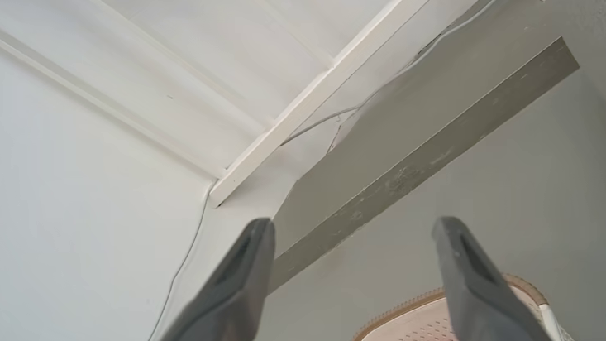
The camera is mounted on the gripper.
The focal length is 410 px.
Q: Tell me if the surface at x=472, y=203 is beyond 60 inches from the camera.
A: no
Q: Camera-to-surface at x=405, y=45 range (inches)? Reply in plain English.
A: Looks like 39.2 inches.
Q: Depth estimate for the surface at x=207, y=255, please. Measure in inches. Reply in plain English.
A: 41.1 inches.
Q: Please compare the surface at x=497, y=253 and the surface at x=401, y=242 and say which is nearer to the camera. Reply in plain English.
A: That's the surface at x=497, y=253.
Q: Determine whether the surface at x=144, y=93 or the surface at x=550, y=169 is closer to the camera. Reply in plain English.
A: It's the surface at x=550, y=169.
